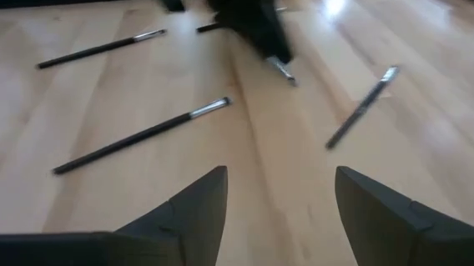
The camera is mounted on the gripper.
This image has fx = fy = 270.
how far is the brush at (143, 134) off the gripper centerline, left or right?
left 10.0 cm

Can you tell how far the brush at (143, 134) is from the camera?
~21.1 cm

